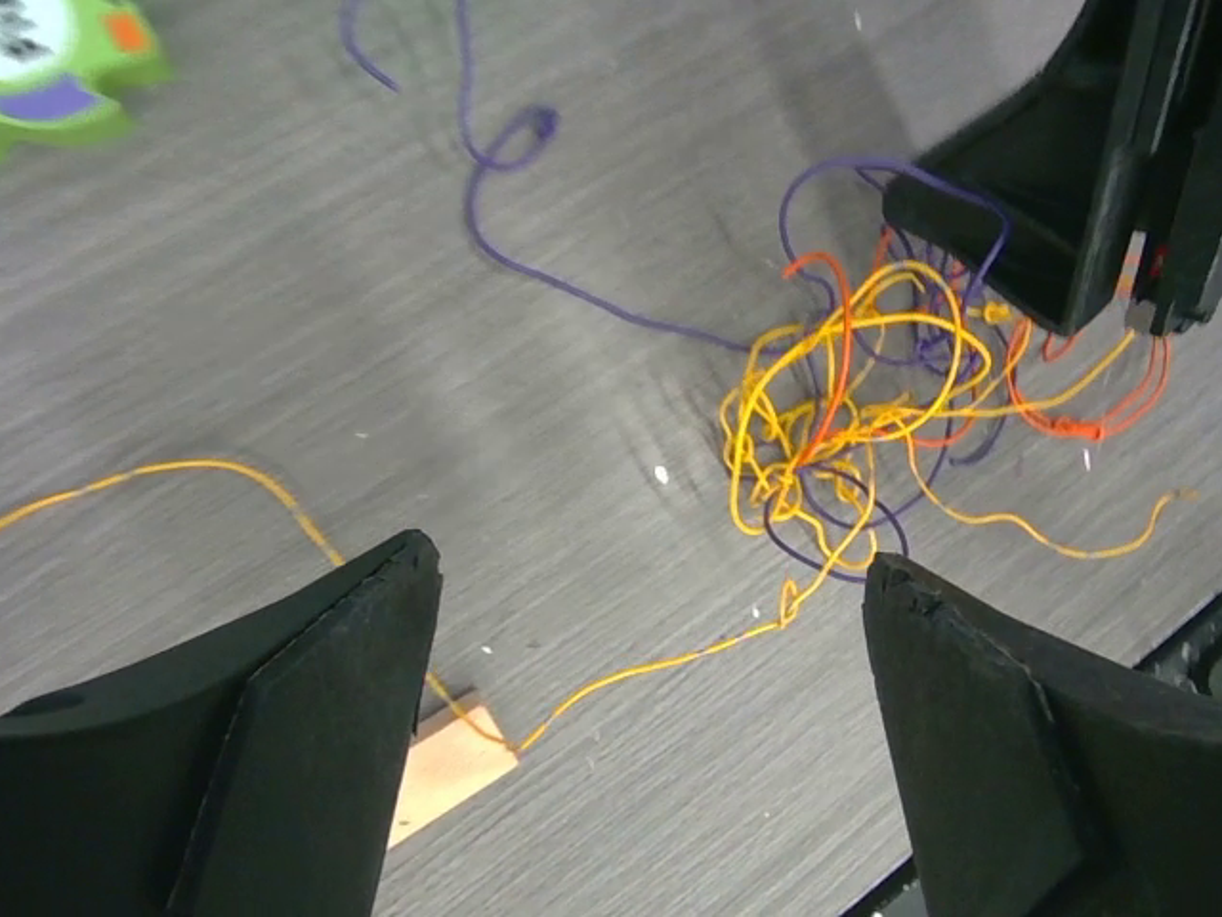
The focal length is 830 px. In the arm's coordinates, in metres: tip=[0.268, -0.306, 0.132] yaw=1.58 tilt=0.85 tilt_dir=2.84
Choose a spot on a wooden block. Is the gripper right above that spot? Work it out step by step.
Wooden block: at (461, 763)
Going straight down, the gripper lands at: (527, 492)
Error right in the image ≈ -0.024 m
Error up in the image ≈ -0.082 m
Image right, in the arm's axes = (cos(yaw), sin(yaw)) = (cos(1.58), sin(1.58)) = (-0.009, 1.000)
Image up, in the arm's axes = (-sin(yaw), cos(yaw)) = (-1.000, -0.009)
Move = error right × image right + error up × image up = -0.024 × (-0.009, 1.000) + (-0.082) × (-1.000, -0.009) = (0.082, -0.023) m
Target = tip + move = (0.268, -0.306) + (0.082, -0.023) = (0.350, -0.329) m
Distance to move = √(0.082² + (-0.023)²) = 0.085 m
Lined up (within 0.02 m)? 0.085 ≥ 0.02, so no
